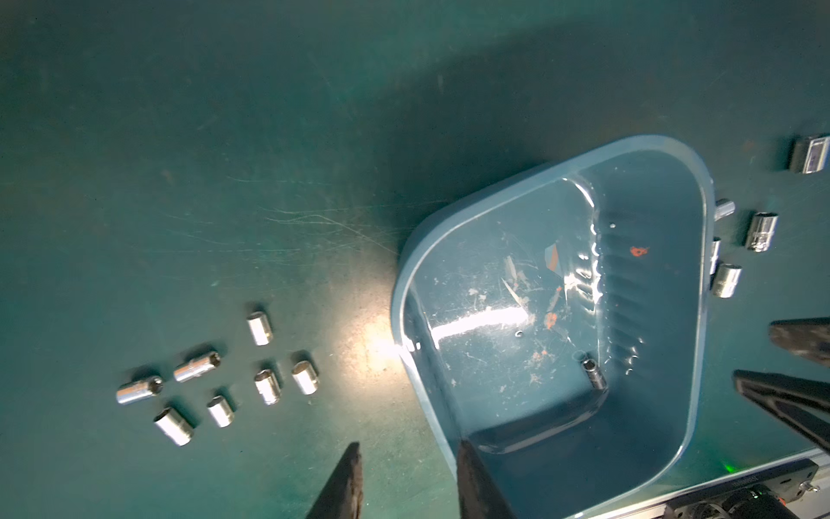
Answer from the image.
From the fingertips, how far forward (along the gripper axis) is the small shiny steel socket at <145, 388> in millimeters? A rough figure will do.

83 mm

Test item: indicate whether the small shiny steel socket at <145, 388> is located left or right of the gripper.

left

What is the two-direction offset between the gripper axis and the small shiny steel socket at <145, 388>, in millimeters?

left: 186 mm / down: 73 mm

